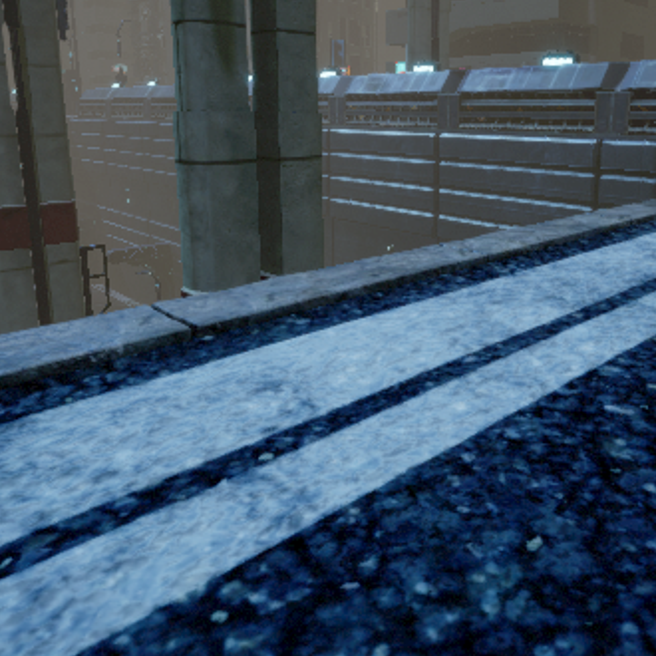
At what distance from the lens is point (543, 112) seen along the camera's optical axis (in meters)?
17.9

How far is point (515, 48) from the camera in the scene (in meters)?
31.5

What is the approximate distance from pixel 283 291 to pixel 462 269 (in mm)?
744

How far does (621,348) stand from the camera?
153 centimetres

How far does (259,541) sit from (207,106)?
7966mm

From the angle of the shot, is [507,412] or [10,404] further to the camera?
[10,404]

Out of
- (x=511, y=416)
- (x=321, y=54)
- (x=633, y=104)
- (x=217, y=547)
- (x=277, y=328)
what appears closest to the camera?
(x=217, y=547)

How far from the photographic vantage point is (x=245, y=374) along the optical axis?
1.49 m

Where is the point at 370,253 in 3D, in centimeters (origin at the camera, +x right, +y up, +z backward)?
(179, 307, -2525)

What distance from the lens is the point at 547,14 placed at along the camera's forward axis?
28.2 meters

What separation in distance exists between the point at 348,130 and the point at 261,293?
23730 mm

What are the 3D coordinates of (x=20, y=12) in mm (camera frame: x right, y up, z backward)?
(-7540, 7866, -15804)

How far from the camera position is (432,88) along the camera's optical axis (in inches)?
837

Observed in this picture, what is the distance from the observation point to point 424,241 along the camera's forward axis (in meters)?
22.8

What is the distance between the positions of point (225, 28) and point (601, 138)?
12.7m

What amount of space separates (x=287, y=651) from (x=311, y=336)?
1.07 meters

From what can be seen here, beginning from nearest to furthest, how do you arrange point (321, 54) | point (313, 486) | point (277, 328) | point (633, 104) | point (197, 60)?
point (313, 486) → point (277, 328) → point (197, 60) → point (633, 104) → point (321, 54)

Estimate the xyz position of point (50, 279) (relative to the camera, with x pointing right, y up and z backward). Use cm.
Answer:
(-736, 145, -1808)

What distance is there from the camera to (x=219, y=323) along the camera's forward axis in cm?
176

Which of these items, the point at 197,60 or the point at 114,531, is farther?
the point at 197,60

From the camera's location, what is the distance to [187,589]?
850 millimetres

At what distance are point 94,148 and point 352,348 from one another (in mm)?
48231

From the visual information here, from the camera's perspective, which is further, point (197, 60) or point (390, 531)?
point (197, 60)
